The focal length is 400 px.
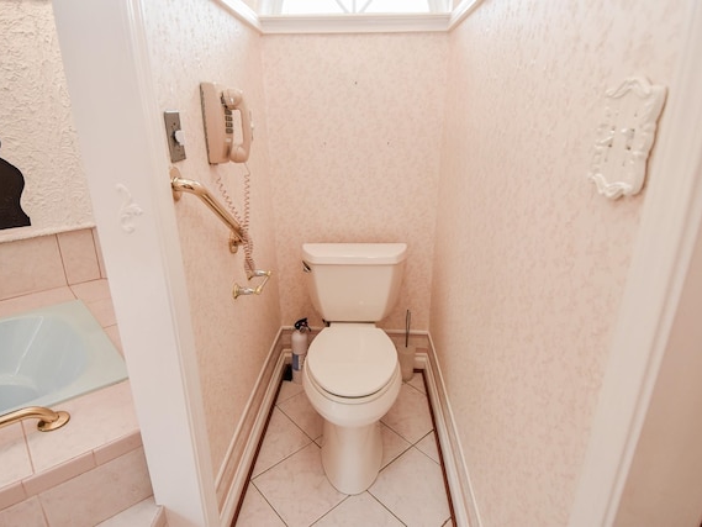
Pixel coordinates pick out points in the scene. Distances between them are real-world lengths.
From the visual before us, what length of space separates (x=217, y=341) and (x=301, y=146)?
3.36 feet

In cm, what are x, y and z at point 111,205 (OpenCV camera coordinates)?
(-51, -12, 83)

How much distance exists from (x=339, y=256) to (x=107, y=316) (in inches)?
40.5

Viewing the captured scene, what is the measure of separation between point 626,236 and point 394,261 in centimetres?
124

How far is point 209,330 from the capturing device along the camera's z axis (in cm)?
118

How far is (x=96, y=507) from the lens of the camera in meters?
1.07

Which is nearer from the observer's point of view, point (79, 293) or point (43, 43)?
point (43, 43)

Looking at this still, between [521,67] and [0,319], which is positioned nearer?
[521,67]

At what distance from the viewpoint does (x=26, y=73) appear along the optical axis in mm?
1540

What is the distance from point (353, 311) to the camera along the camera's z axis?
74.0 inches

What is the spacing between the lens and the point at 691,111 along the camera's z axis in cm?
43

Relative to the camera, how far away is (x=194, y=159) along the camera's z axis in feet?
3.45

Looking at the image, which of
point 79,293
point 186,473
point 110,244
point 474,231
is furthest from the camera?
point 79,293

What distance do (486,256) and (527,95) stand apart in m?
0.45

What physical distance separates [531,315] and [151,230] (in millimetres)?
832

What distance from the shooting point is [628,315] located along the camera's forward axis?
52 centimetres

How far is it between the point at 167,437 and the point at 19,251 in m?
1.30

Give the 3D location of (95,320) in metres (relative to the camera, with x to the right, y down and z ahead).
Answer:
(-1.05, 0.23, 1.62)

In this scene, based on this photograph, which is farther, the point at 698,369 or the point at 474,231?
the point at 474,231

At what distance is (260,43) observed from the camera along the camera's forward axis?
5.67 ft

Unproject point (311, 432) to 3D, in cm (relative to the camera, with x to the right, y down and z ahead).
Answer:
(-18, 78, 183)

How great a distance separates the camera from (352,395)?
138 cm

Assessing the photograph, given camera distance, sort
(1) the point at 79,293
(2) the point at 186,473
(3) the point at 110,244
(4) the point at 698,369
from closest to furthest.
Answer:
(4) the point at 698,369 → (3) the point at 110,244 → (2) the point at 186,473 → (1) the point at 79,293
